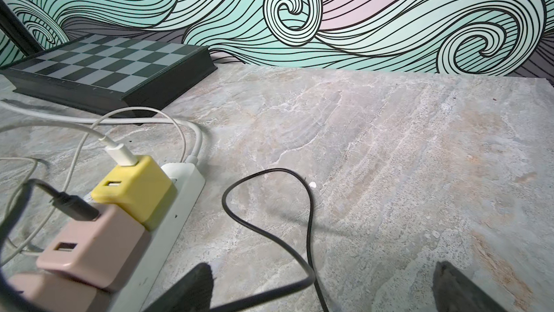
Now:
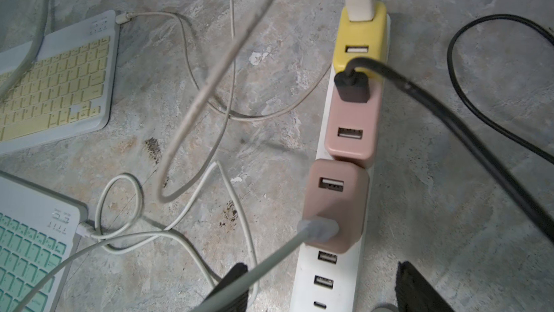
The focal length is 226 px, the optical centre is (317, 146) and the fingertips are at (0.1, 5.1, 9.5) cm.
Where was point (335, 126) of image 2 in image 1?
[57, 241]
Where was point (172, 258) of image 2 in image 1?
out of view
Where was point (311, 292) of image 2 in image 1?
out of view
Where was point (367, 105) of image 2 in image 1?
[95, 223]
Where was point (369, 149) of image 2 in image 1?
[74, 260]
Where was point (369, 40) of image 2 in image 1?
[123, 178]
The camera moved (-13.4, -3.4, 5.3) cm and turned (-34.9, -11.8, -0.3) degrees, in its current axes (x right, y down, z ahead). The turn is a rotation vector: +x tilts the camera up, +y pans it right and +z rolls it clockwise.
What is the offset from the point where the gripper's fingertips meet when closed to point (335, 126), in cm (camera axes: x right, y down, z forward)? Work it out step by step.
Same point in image 1: (57, 241)
Lens distortion: small
Without the rotation = (57, 241) rotated by (34.9, 11.8, 0.3) degrees = (154, 93)
Shift in x = 154 - 335 = -181 px
Pixels from centre = 154 - 317 = -163 px
Depth = (focal length * move right - pixels from centre * move ahead) / shift = (226 * (-13.4) - (-163) * 5.3) / (-181) = (-3028.4 - (-863.9)) / (-181) = -2164.5 / (-181) = 12.0 cm
Right of the camera = (x - centre x) * depth / focal length = (335 - 317) * 12.0 / 226 = 1.0 cm
Down from the camera = (y - centre y) * depth / focal length = (126 - 146) * 12.0 / 226 = -1.1 cm
Offset = (right, down, depth) - fingertips = (1.0, -1.1, 12.0) - (0.1, 5.1, 9.5) = (0.9, -6.2, 2.5) cm
Between the fingers? no
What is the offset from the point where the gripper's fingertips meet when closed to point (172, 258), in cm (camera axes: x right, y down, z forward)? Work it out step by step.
Same point in image 1: out of view, so can't triangulate
Depth: about 20.2 cm
Right of the camera: about -13.1 cm
Down from the camera: about 9.4 cm
Offset = (right, down, depth) - fingertips = (-13.1, 9.4, 20.2) - (0.1, 5.1, 9.5) = (-13.2, 4.3, 10.7) cm
Between the fingers? no
